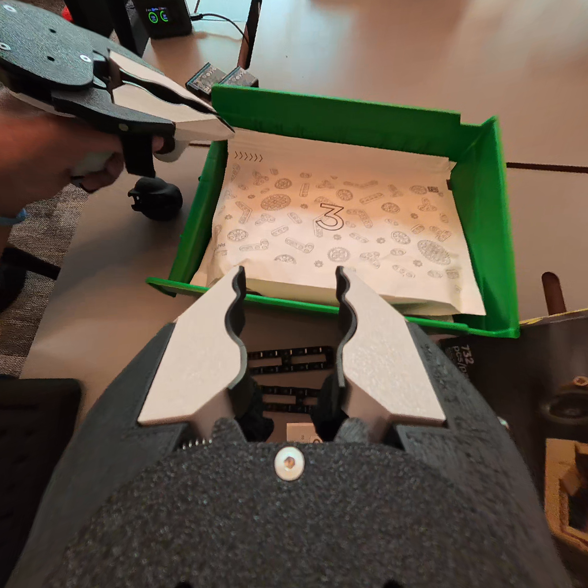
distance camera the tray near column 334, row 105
about 24.3 cm
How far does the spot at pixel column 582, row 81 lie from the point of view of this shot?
about 37.8 cm
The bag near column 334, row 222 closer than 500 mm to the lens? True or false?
true
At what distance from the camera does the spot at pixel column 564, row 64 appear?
about 38.9 cm
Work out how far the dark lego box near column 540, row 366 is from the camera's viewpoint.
about 16.5 cm
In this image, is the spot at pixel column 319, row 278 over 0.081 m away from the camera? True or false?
true
